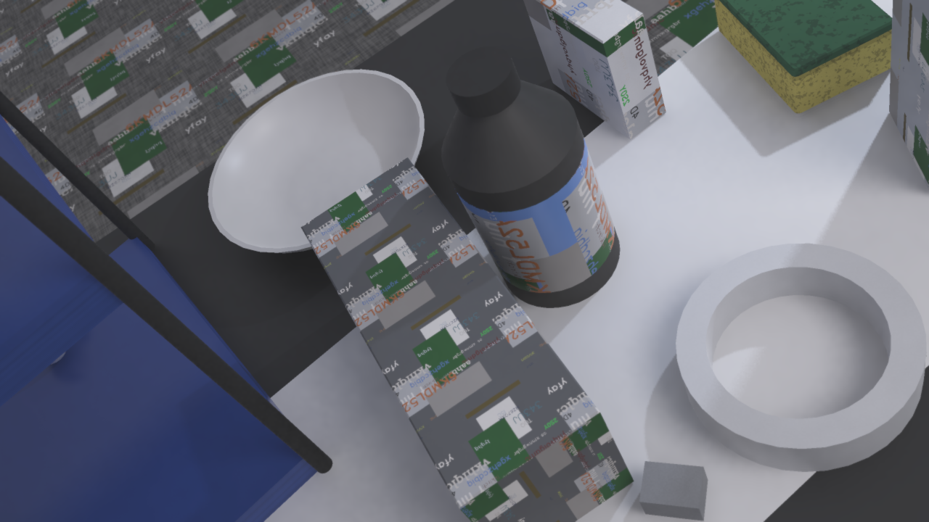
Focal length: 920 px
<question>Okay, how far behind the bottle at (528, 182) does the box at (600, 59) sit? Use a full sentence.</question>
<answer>In this image, the box at (600, 59) is behind the bottle at (528, 182) by roughly 8.5 centimeters.</answer>
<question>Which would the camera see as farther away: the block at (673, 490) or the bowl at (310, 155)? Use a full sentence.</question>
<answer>Comparing the block at (673, 490) with the bowl at (310, 155), the object at greater depth is the bowl.</answer>
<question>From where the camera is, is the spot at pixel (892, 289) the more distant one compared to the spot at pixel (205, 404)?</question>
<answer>No</answer>
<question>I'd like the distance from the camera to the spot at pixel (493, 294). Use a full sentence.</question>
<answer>The spot at pixel (493, 294) appears at a camera distance of 40.7 centimeters.</answer>
